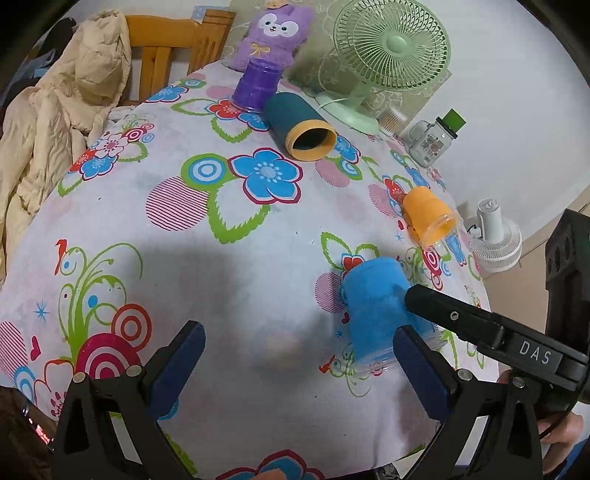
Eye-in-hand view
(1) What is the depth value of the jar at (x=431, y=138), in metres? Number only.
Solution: 0.437
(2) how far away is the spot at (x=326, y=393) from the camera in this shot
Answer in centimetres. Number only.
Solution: 14.7
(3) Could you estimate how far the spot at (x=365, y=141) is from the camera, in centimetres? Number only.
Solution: 40.2
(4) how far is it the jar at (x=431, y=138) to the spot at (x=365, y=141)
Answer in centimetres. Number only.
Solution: 20.9
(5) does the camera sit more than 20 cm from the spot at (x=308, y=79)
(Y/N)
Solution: Y
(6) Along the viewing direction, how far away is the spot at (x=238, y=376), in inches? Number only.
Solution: 5.1
